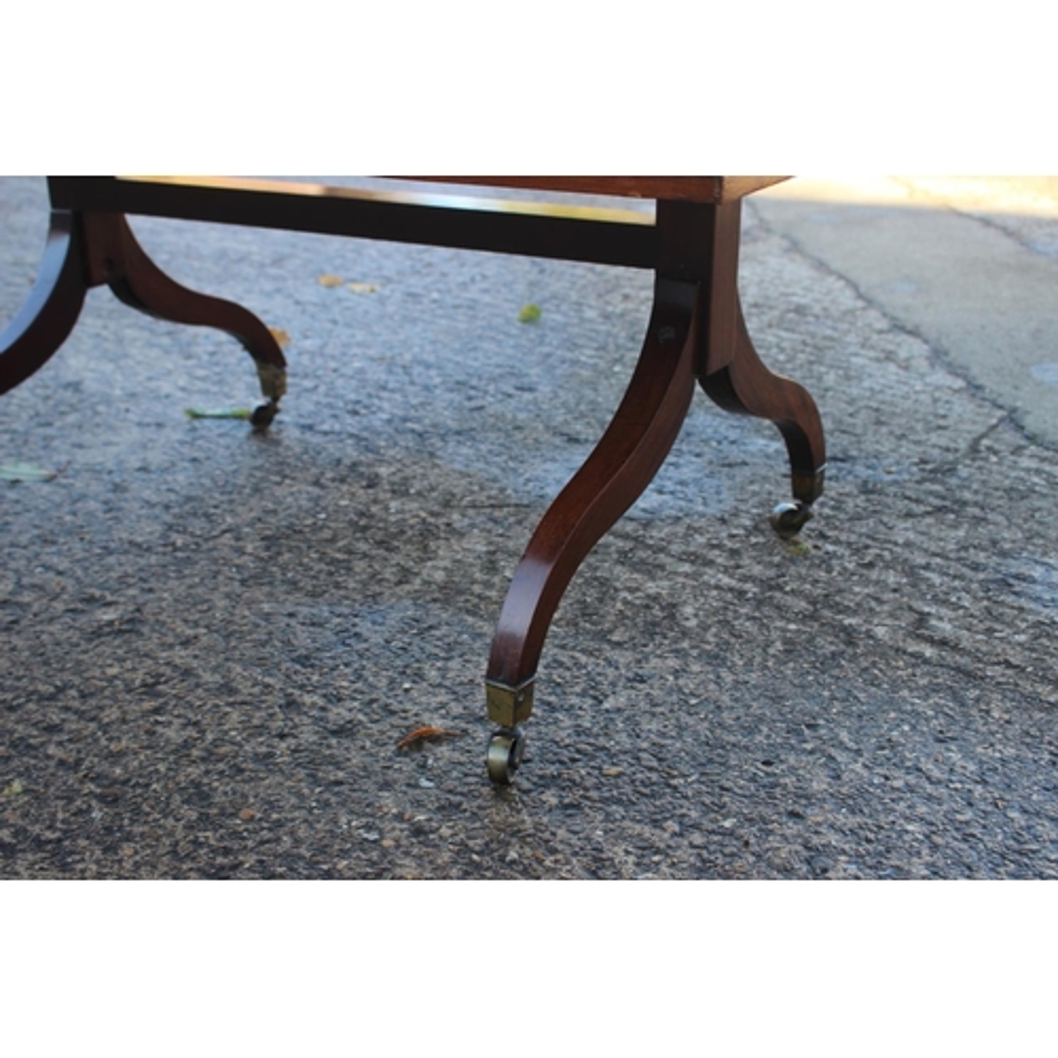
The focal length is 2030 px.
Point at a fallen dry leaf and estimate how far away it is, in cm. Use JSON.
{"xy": [426, 737], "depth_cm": 160.8}
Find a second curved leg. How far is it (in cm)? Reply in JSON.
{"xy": [591, 513], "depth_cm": 155.9}
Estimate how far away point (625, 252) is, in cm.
161.9
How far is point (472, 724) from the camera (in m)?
1.629
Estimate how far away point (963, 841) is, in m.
1.484
